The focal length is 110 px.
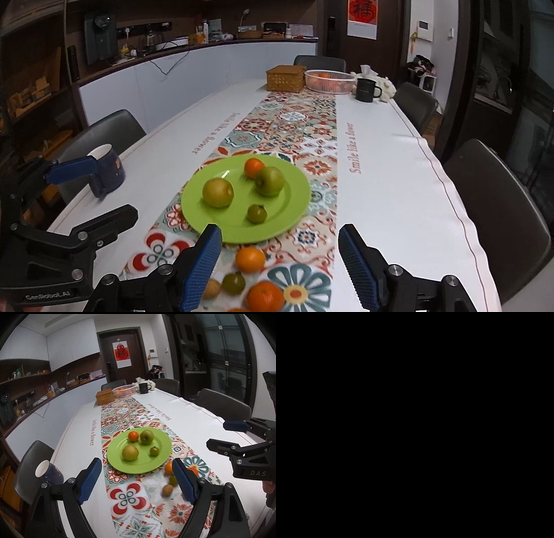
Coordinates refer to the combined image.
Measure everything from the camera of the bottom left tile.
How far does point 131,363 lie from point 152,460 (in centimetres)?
249.9

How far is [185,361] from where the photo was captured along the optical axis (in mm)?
2124

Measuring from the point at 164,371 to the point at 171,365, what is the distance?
0.972 ft

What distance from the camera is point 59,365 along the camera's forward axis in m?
1.293

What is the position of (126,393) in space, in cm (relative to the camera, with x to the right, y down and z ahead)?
(-10.3, -36.9, 98.4)

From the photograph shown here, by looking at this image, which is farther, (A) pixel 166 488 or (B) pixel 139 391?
(B) pixel 139 391

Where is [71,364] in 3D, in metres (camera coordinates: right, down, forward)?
(-1.362, -1.392, 1.565)

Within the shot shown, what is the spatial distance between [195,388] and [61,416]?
2740 mm

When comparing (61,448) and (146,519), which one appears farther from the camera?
(61,448)

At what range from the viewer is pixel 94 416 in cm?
72.4

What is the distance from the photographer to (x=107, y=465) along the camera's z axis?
328 millimetres

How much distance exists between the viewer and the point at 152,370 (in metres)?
2.057

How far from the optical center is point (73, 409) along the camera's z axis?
1.816 metres

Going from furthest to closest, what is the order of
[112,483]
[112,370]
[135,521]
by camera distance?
1. [112,370]
2. [112,483]
3. [135,521]

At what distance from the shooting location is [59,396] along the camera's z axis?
1.415 m

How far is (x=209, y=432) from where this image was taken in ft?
1.203

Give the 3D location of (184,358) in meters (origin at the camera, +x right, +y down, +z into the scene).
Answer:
(1.254, -1.906, 2.089)

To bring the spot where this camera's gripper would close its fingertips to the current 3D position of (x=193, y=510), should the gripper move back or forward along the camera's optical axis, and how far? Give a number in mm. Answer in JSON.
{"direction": "back", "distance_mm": 85}

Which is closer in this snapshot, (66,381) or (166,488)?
(166,488)

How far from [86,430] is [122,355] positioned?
2.239 meters

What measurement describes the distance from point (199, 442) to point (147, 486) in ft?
0.784

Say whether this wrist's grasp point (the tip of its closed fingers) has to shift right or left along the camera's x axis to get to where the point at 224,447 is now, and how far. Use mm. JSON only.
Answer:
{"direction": "right", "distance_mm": 110}

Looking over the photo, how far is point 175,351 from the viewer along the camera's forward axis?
1.473 m

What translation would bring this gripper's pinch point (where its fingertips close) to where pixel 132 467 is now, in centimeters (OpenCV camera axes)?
(-1.2, 6.9, 16.1)

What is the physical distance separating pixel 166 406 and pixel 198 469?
468 millimetres

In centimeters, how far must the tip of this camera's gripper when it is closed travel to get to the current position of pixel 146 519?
16.7

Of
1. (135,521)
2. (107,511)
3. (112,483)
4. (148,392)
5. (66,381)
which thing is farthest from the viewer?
(66,381)
